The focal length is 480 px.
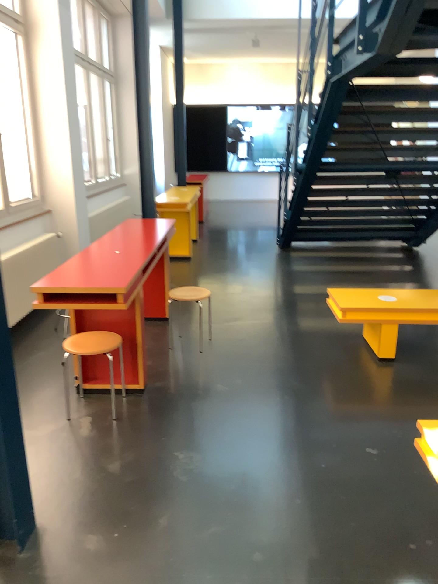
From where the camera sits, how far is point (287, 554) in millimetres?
1969

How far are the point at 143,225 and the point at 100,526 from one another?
2.66 m

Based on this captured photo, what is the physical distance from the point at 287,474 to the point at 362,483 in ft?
1.20

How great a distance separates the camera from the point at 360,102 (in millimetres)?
4566

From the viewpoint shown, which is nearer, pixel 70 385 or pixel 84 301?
pixel 84 301

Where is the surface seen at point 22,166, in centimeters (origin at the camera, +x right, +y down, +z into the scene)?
(-189, -115, 468)

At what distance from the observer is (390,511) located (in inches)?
86.3

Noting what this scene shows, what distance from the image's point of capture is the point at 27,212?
15.6 ft

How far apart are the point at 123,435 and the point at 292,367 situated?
55.3 inches

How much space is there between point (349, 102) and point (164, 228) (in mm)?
2145

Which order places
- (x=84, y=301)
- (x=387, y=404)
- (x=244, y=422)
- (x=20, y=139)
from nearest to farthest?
(x=84, y=301) → (x=244, y=422) → (x=387, y=404) → (x=20, y=139)

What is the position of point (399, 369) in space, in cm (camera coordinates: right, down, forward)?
(136, 63, 363)

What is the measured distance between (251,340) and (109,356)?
1.33 meters

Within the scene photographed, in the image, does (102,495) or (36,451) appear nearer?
(102,495)

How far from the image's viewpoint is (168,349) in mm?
3963

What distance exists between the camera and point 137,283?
2719mm

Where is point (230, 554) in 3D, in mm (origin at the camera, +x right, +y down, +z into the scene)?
(50, 1089, 1965)

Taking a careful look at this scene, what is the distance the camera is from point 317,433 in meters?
2.79

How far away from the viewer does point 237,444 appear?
8.81ft

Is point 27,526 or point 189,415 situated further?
point 189,415

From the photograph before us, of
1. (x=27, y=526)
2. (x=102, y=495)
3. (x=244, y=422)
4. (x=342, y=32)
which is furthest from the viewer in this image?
(x=342, y=32)

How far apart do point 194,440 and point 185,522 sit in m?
0.62

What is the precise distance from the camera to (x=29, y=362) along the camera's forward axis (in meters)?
3.68
